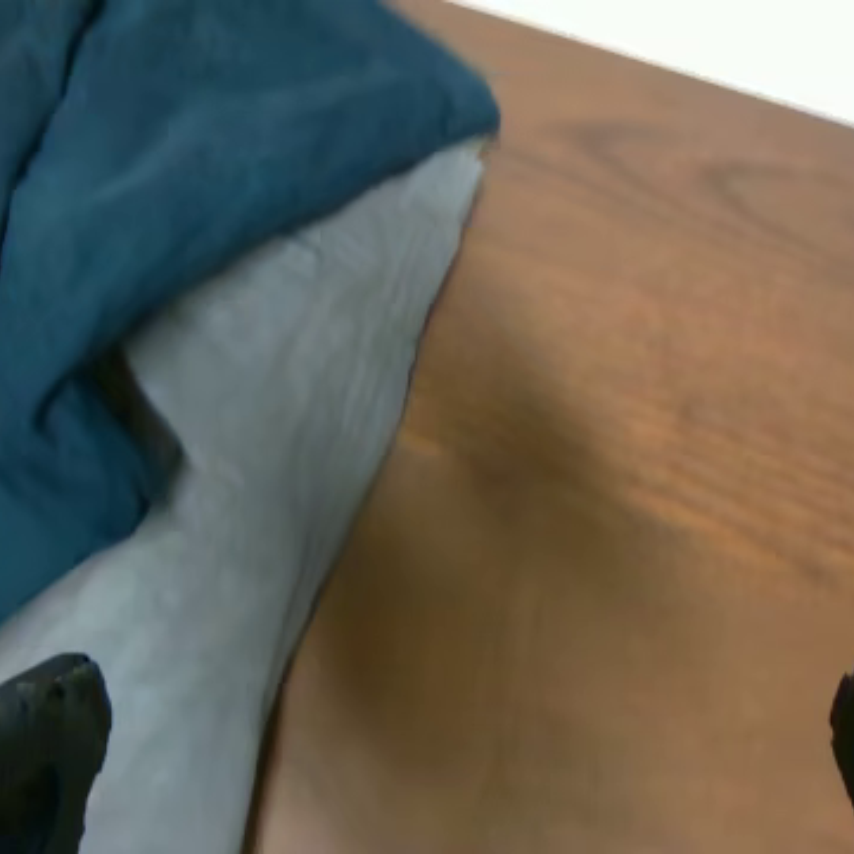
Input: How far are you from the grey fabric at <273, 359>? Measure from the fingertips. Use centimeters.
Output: 25 cm
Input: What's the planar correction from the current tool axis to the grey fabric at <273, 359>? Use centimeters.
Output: left: 9 cm / down: 4 cm
